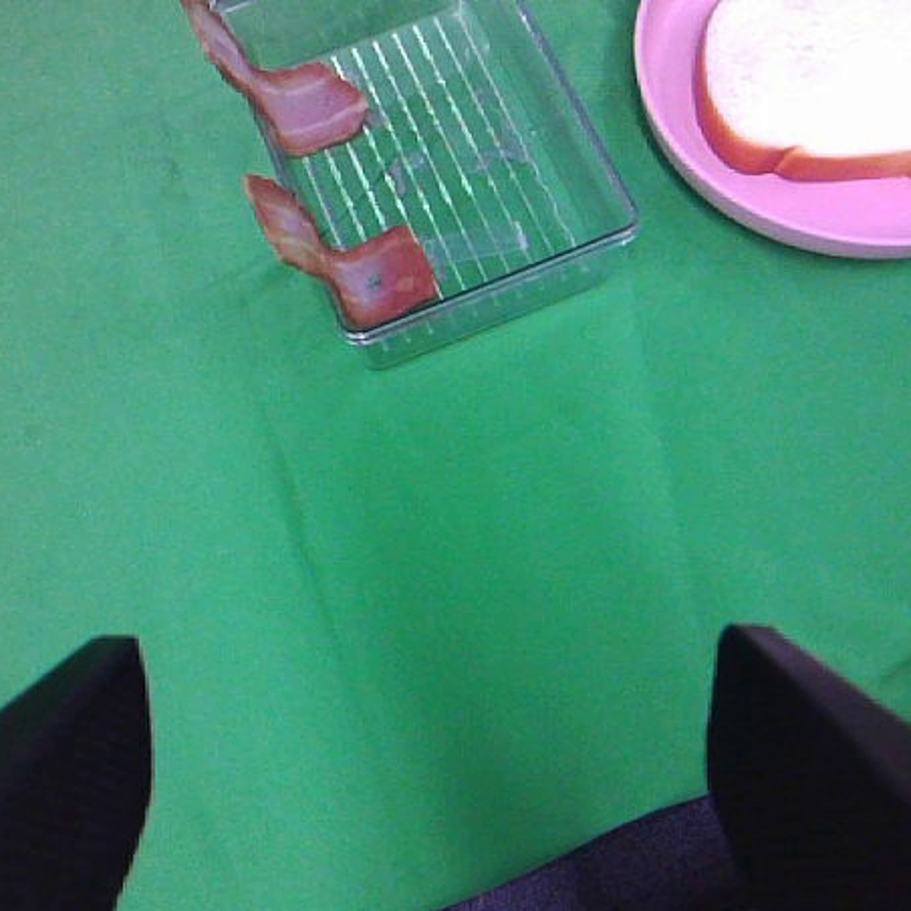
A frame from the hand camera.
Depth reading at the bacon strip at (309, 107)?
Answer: 0.491 metres.
